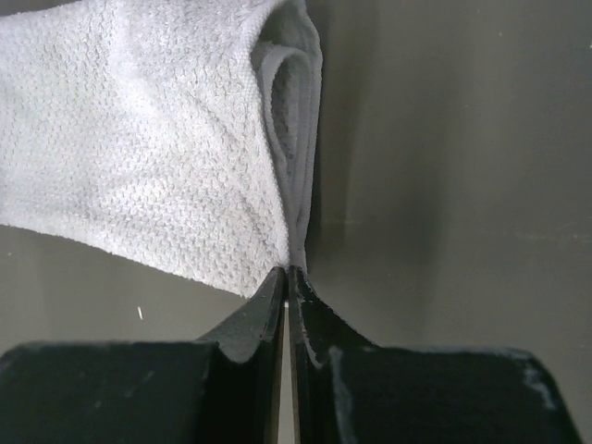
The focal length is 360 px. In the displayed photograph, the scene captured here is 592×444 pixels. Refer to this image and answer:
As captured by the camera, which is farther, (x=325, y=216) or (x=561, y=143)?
(x=325, y=216)

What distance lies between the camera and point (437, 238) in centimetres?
13.8

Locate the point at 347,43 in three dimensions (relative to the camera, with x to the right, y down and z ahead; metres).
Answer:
(0.020, -0.071, 0.140)

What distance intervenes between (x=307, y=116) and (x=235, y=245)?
61 millimetres

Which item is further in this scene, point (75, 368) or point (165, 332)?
point (165, 332)

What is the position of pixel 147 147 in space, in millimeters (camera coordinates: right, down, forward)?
(-70, -37, 170)

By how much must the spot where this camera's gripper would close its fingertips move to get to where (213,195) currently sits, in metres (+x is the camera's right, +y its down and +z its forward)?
(-0.032, -0.033, 0.008)

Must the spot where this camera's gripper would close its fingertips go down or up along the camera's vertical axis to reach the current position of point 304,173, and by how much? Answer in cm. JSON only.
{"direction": "up", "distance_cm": 4.1}

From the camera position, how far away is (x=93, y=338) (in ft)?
0.807

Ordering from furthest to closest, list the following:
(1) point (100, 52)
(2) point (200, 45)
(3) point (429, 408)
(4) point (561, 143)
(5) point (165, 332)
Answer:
(5) point (165, 332), (1) point (100, 52), (2) point (200, 45), (4) point (561, 143), (3) point (429, 408)

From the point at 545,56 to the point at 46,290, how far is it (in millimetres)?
318

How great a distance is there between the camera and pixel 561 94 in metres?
0.114

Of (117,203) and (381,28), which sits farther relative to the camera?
(117,203)

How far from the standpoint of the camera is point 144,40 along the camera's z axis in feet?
0.499

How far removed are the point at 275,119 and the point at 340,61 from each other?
35 millimetres

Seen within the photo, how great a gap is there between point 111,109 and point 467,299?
0.181m

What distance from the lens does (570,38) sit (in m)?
0.111

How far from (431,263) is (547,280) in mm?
38

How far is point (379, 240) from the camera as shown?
0.148m

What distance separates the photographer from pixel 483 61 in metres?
0.122

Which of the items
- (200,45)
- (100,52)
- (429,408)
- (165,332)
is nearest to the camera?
(429,408)

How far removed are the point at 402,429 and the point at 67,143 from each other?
8.70 inches

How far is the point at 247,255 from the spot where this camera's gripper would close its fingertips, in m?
0.019

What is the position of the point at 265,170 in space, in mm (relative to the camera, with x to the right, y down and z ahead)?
(-12, -21, 141)

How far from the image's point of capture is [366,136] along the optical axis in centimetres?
14.3

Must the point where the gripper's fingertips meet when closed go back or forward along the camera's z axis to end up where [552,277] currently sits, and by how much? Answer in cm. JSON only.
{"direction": "back", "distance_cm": 2.6}

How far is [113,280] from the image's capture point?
0.744ft
